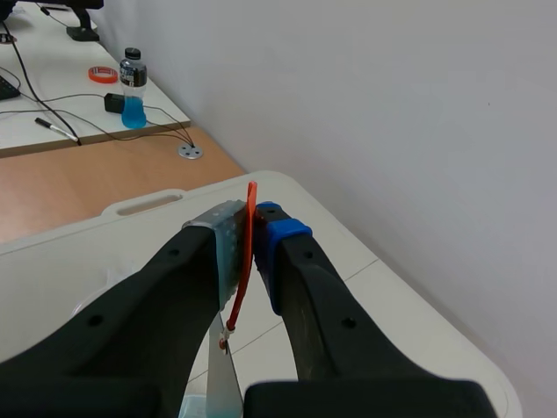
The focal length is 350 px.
Q: What is the distance between the camera and the thin orange handle at <246, 253>? No need to be exact. Say it as you would aloud.
A: one hundred twenty-five millimetres
Q: What's the z-distance of the spot at <332, 337> from the camera? No need to be exact. Say it as you would aloud.
A: sixty-two millimetres
Q: Judging by depth only, is the spot at <47, 163> nearer to the viewer than the spot at <473, 124>?
A: no
Q: How far into the scene is the spot at <219, 256>, counting from the camera? No need to be exact. Say it as you would aloud.
A: one hundred four millimetres
